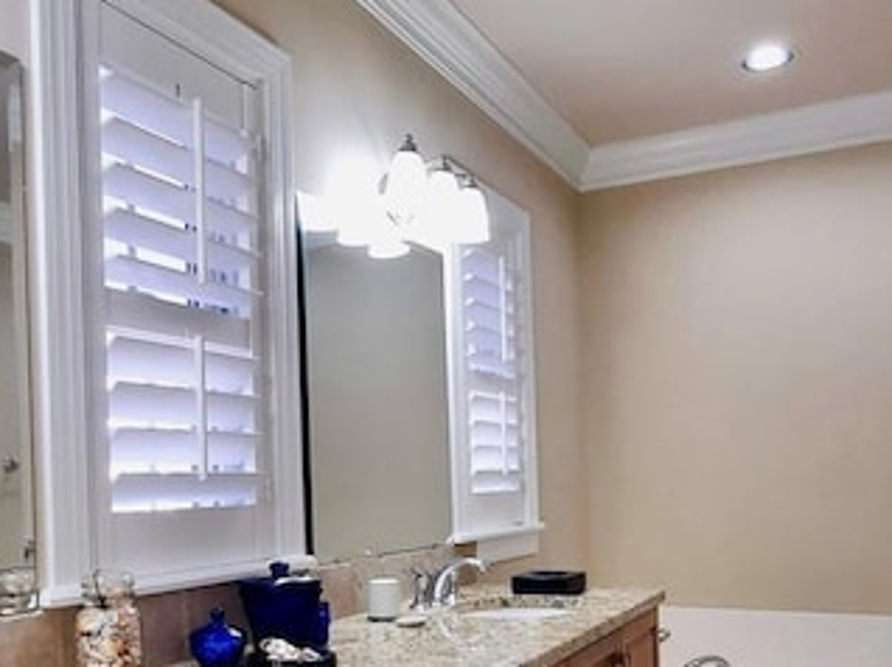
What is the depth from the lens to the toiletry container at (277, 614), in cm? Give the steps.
Opposite edges: (240, 607), (329, 607)
Actual size across the view: about 17.1 cm
Apparent size = 329 - 240 = 89 px
Focal length: about 950 px
Distance = focal length * actual size / apparent size = 950 * 17.1 / 89 = 182.5 cm
